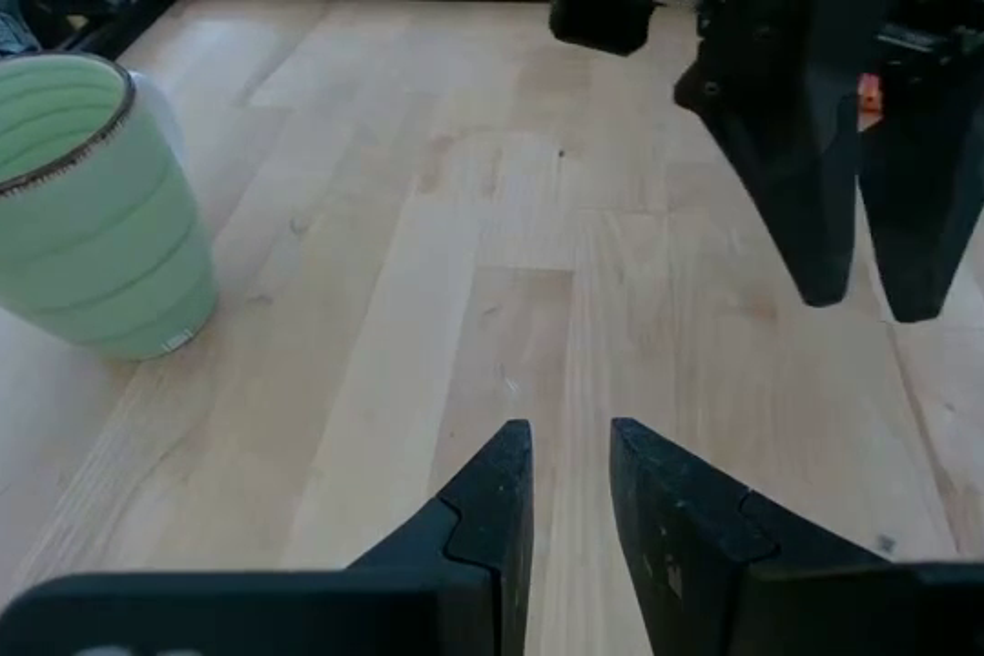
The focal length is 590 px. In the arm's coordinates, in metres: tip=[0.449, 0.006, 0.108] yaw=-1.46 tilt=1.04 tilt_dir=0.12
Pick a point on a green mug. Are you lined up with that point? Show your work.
Green mug: at (62, 226)
Where the gripper would land if lowered straight down: (547, 605)
Gap right in the picture ≈ -0.156 m
Gap up in the picture ≈ 0.093 m
Picture right, in the arm's axes = (cos(yaw), sin(yaw)) = (cos(-1.46), sin(-1.46)) = (0.111, -0.994)
Picture up, in the arm's axes = (-sin(yaw), cos(yaw)) = (0.994, 0.111)
Move = gap right · picture right + gap up · picture up = -0.156 · (0.111, -0.994) + 0.093 · (0.994, 0.111) = (0.075, 0.165) m
Target = tip + move = (0.449, 0.006) + (0.075, 0.165) = (0.524, 0.171) m
Distance to move = √(0.075² + 0.165²) = 0.181 m
Lined up (within 0.02 m)? 0.181 ≥ 0.02, so no
